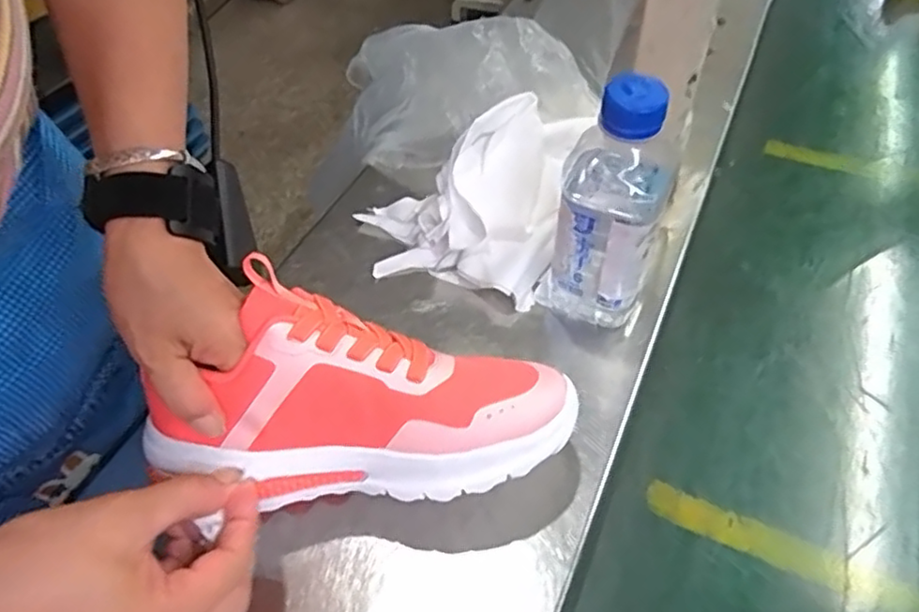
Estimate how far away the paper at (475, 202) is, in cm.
47.2
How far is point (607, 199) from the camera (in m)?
0.356
